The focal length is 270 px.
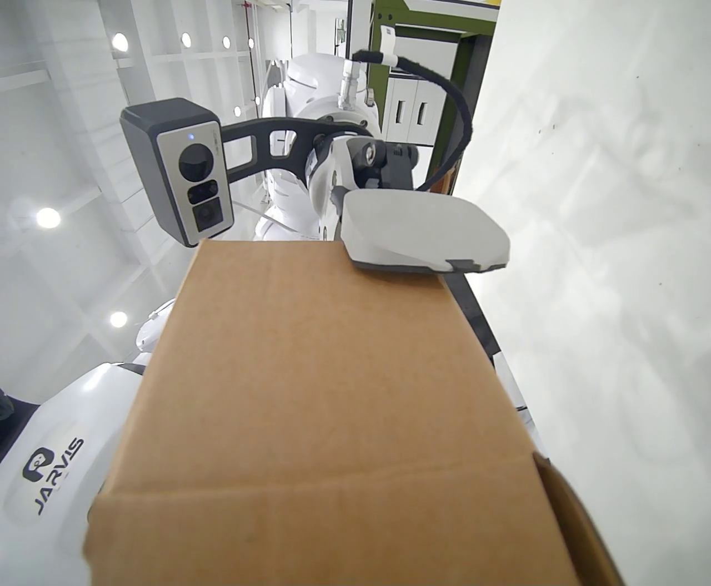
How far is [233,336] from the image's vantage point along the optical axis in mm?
62

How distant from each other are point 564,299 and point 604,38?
229 millimetres

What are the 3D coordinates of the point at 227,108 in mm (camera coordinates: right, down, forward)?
(-2528, -3680, 5427)

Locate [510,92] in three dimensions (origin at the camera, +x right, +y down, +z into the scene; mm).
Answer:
(213, -247, 322)

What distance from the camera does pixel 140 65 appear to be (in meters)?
3.634

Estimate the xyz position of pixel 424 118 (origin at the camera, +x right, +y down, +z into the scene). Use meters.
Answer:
(0.408, -0.860, 1.351)

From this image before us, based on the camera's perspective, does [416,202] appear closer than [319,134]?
Yes

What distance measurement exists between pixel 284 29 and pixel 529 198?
732.4cm

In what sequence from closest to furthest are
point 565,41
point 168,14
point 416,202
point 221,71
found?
point 416,202 → point 565,41 → point 168,14 → point 221,71

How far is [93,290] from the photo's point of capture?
3673mm

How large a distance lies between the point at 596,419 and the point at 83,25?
572.8cm

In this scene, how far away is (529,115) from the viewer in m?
0.288

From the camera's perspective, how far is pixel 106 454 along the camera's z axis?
0.252m

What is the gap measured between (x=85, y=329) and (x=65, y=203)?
69.03 inches

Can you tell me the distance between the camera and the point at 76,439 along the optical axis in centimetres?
25.0

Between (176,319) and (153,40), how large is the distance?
595.2cm

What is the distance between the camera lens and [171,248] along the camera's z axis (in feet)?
15.540

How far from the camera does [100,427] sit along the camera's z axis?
0.267 meters

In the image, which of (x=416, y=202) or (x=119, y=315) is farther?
(x=119, y=315)

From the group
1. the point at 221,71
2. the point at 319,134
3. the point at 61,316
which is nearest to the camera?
the point at 319,134

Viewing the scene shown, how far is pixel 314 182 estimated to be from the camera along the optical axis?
175mm

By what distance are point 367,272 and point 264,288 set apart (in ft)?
0.101

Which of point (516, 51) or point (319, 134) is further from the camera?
point (516, 51)
